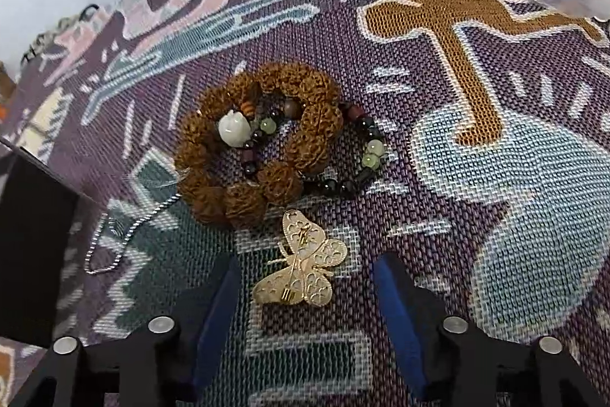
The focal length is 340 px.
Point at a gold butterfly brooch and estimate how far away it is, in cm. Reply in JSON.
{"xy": [303, 263], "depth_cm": 12.9}
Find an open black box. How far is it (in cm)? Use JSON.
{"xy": [20, 252], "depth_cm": 14.2}
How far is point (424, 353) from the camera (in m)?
0.068
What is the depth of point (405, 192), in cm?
13.8
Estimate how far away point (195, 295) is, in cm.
8.9
